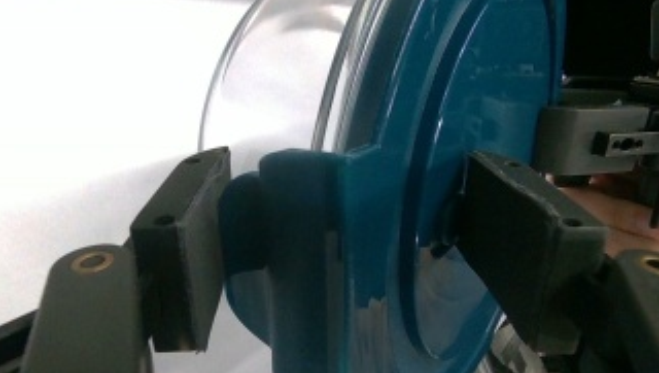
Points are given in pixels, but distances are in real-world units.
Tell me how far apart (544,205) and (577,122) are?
12.0 cm

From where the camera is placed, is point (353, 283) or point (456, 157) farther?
point (456, 157)

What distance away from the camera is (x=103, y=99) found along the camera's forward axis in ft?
0.58

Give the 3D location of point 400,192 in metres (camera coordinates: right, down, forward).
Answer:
(0.015, 0.001, 0.097)

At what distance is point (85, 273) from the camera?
0.227 feet

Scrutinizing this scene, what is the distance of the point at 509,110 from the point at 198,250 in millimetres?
125

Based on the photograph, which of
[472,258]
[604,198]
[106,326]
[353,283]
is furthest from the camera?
[604,198]

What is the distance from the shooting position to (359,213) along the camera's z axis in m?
0.09

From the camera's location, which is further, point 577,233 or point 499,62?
point 499,62

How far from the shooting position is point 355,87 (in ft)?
0.30

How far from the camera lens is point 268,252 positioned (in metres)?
0.10

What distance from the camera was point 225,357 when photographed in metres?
0.17

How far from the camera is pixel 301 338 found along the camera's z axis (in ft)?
0.30

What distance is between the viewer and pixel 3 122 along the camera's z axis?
149 mm

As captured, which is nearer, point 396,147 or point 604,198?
point 396,147

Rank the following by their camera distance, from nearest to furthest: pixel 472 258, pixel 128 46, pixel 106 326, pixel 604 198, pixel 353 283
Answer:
pixel 106 326
pixel 353 283
pixel 472 258
pixel 128 46
pixel 604 198

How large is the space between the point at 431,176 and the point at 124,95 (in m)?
0.14

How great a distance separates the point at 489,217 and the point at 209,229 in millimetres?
61

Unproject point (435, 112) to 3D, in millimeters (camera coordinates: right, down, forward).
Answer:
(24, -17, 101)

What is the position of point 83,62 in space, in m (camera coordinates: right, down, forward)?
(-0.098, -0.049, 0.176)

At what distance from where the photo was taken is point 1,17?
0.524 ft

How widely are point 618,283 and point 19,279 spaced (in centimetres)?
15.8

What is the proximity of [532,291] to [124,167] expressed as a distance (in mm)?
151
